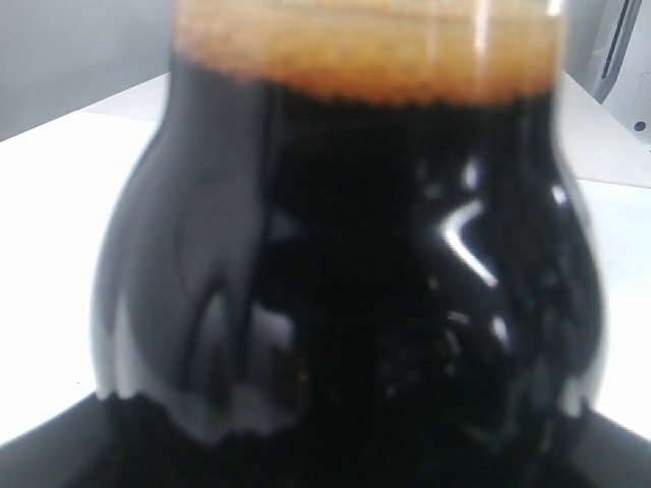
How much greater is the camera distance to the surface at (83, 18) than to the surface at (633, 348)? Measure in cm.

~72.4cm

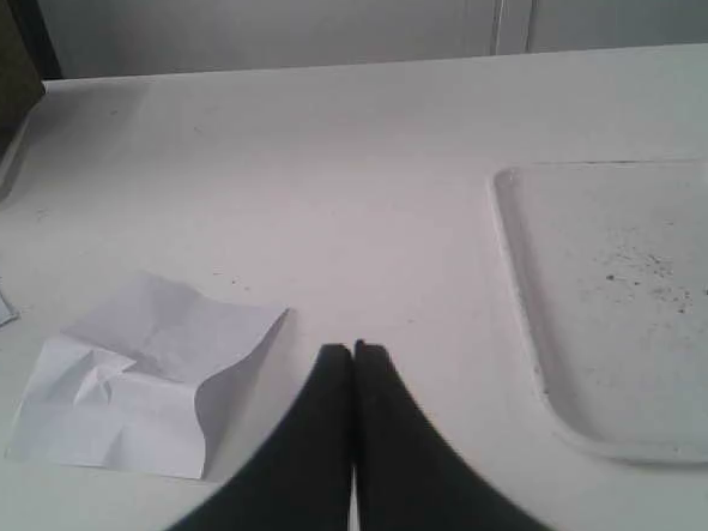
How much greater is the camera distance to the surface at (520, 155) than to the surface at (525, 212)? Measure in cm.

~6.8cm

